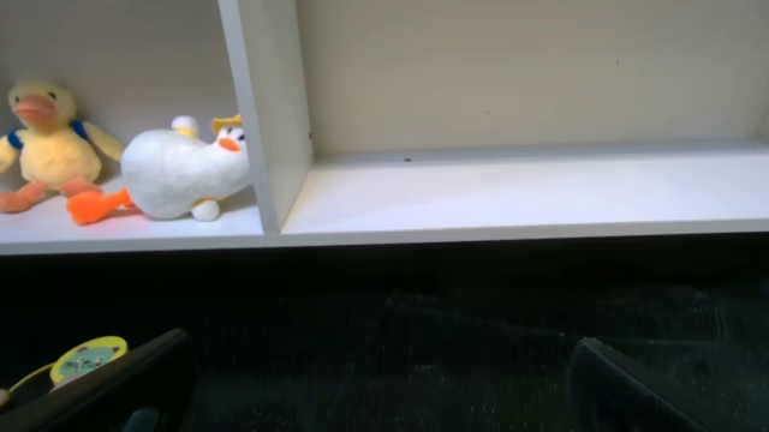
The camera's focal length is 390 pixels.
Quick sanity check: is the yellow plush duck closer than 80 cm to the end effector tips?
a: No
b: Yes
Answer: b
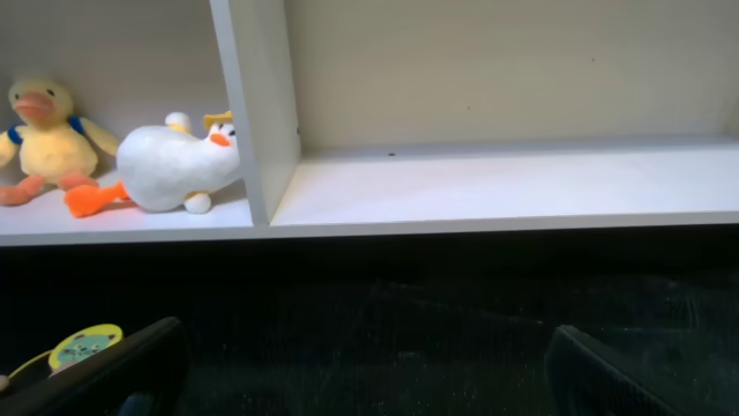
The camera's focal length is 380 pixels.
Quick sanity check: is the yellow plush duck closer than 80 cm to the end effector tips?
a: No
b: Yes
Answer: b
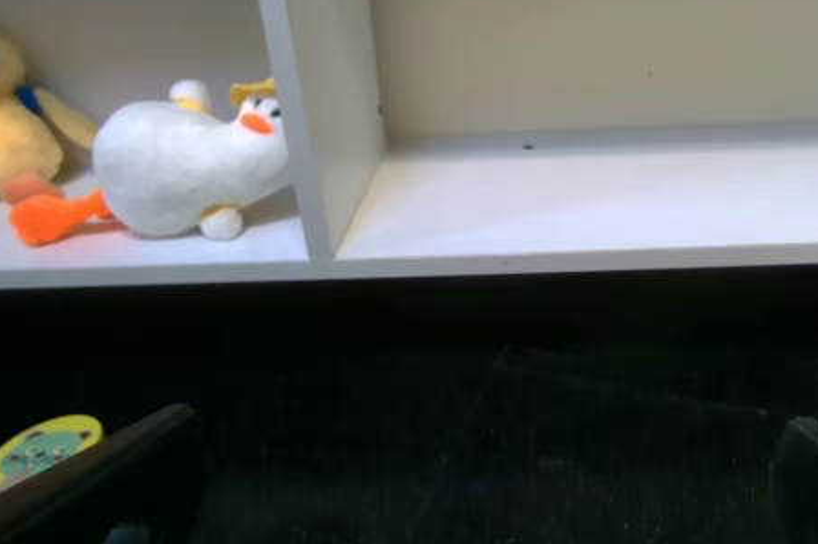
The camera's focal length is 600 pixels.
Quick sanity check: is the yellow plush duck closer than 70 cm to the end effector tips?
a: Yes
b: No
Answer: a
